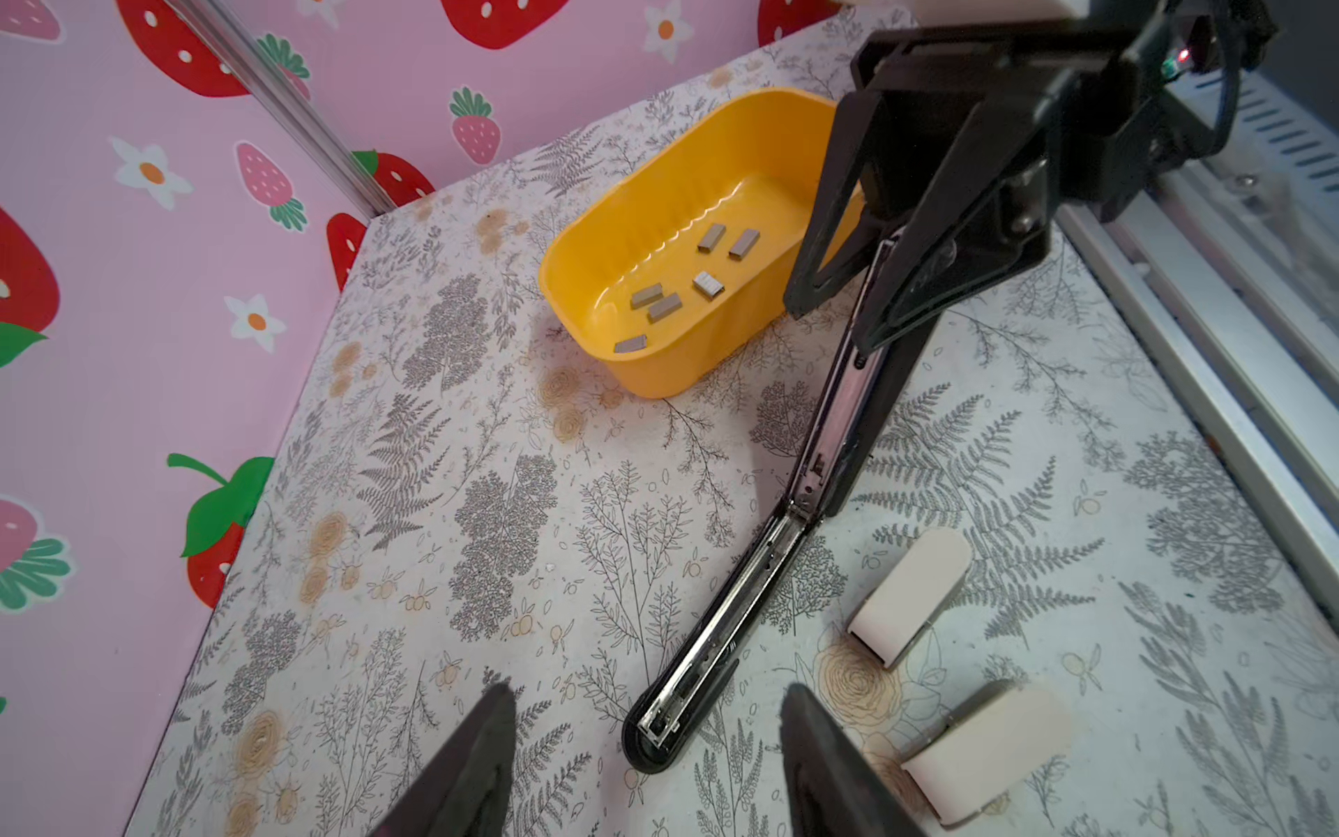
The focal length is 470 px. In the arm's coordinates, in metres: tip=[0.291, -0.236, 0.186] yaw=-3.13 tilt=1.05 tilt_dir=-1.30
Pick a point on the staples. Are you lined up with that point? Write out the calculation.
Staples: at (664, 307)
Going straight down, the gripper lands at: (786, 722)
Gap right in the image ~ -0.055 m
Gap up in the image ~ 0.277 m
Image right, in the arm's axes = (cos(yaw), sin(yaw)) = (cos(-3.13), sin(-3.13)) = (-1.000, -0.012)
Image up, in the arm's axes = (-sin(yaw), cos(yaw)) = (0.012, -1.000)
Move = gap right * image right + gap up * image up = -0.055 * (-1.000, -0.012) + 0.277 * (0.012, -1.000) = (0.058, -0.276) m
Target = tip + move = (0.291, -0.236) + (0.058, -0.276) = (0.349, -0.512) m
Length of the move = sqrt(0.058**2 + (-0.276)**2) = 0.282 m
Lined up (within 0.02 m)? 0.282 >= 0.02, so no
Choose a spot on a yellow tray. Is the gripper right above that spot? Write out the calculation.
Yellow tray: at (653, 374)
Going straight down, the gripper lands at: (786, 722)
Gap right in the image ~ -0.053 m
Gap up in the image ~ 0.190 m
Image right, in the arm's axes = (cos(yaw), sin(yaw)) = (cos(-3.13), sin(-3.13)) = (-1.000, -0.012)
Image up, in the arm's axes = (-sin(yaw), cos(yaw)) = (0.012, -1.000)
Move = gap right * image right + gap up * image up = -0.053 * (-1.000, -0.012) + 0.190 * (0.012, -1.000) = (0.055, -0.189) m
Target = tip + move = (0.291, -0.236) + (0.055, -0.189) = (0.346, -0.425) m
Length of the move = sqrt(0.055**2 + (-0.189)**2) = 0.197 m
Lined up (within 0.02 m)? 0.197 >= 0.02, so no
